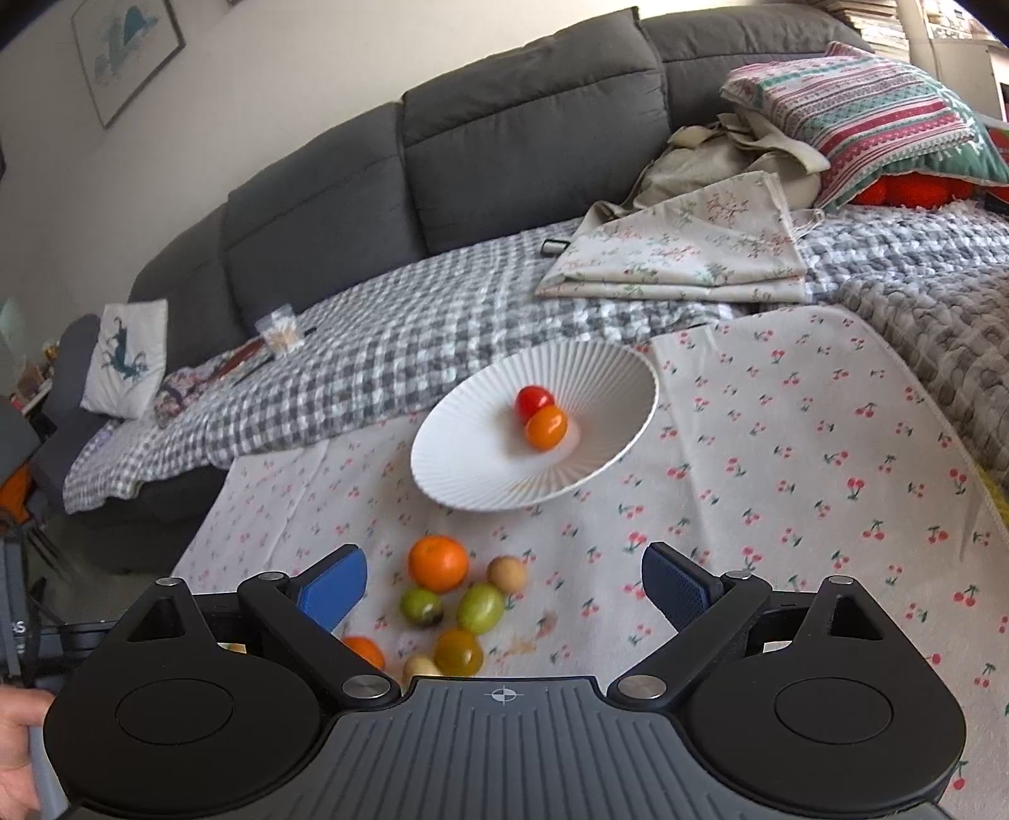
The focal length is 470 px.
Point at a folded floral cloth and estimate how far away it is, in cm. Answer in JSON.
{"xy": [682, 253], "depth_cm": 51.3}
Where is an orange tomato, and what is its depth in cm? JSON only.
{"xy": [546, 427], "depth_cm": 39.8}
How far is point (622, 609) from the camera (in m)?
0.264
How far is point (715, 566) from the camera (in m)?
0.261
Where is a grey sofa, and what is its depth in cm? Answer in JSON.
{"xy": [530, 127], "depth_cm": 80.4}
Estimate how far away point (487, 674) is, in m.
0.263
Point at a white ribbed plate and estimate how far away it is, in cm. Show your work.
Location: (480, 467)
Endpoints: (413, 477), (657, 374)
Size in the image = √((657 − 413)² + (477 − 374)²) = 265 px
True size ≈ 21.8 cm
Depth = focal length × true size ÷ size in the image = 470 × 21.8 ÷ 265 = 38.7 cm
